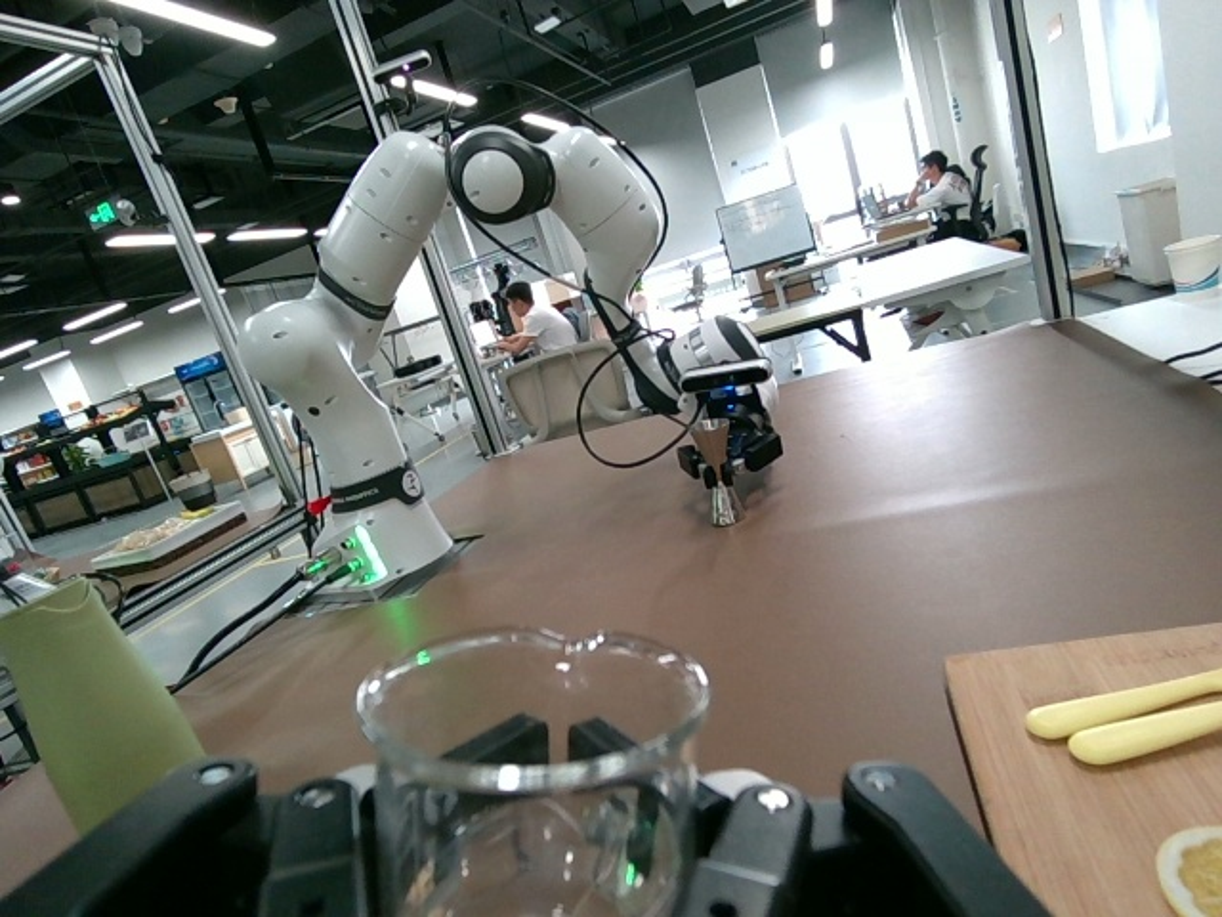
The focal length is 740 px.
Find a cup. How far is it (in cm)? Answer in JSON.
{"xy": [537, 784], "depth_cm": 10.4}
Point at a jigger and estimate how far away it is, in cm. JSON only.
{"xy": [711, 434], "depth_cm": 83.6}
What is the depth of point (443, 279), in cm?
162.7
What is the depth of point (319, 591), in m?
1.017
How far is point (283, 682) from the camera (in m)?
0.800
